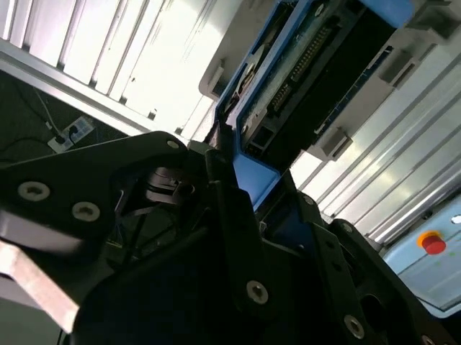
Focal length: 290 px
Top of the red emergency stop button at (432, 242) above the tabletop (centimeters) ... 5.3
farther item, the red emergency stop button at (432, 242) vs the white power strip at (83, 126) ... white power strip
